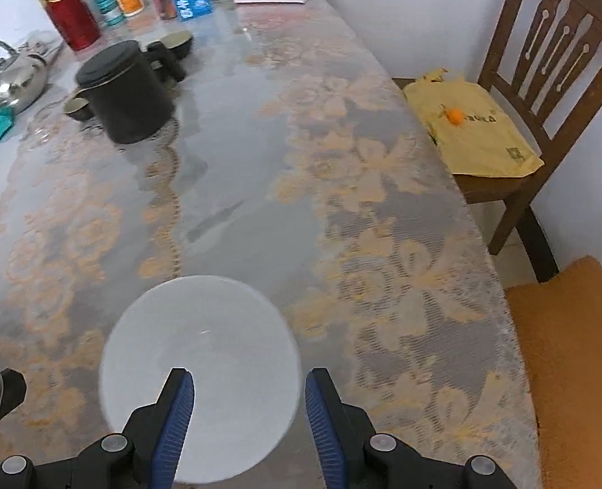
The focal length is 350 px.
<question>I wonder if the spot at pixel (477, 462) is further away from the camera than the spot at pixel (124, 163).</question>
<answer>no</answer>
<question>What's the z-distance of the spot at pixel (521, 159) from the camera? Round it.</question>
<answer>0.72m</answer>
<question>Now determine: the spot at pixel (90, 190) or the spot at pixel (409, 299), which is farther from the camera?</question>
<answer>the spot at pixel (90, 190)</answer>
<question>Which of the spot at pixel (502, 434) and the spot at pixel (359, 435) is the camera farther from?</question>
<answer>the spot at pixel (502, 434)</answer>
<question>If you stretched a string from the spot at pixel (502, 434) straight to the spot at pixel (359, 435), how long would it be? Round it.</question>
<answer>0.20m</answer>
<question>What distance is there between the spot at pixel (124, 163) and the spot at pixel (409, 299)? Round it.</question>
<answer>0.33m</answer>
